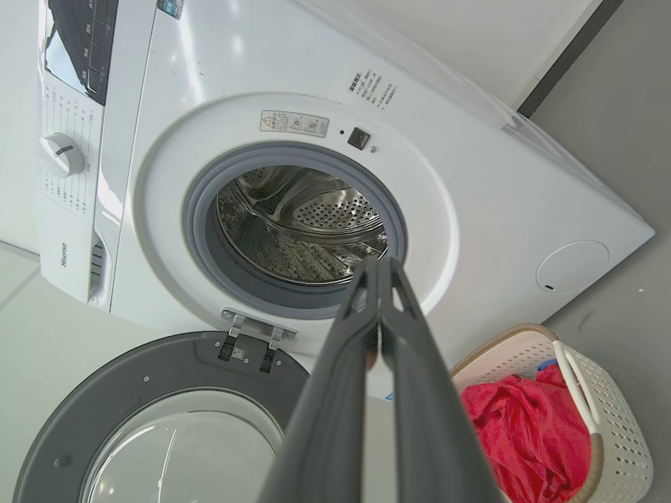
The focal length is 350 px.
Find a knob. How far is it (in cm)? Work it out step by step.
Pixel: (61, 158)
Edge pixels: (54, 133), (68, 175)
Span in pixels = sqrt((68 - 54)**2 + (175 - 133)**2) = 44 px
True span ~ 5.4 cm
Depth = focal length * true span / span in pixels = 350 * 5.4 / 44 = 43.0 cm
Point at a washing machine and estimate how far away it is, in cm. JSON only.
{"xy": [269, 147], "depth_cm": 43.7}
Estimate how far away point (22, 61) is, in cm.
88.3
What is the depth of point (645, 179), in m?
0.582
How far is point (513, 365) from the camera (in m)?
0.575
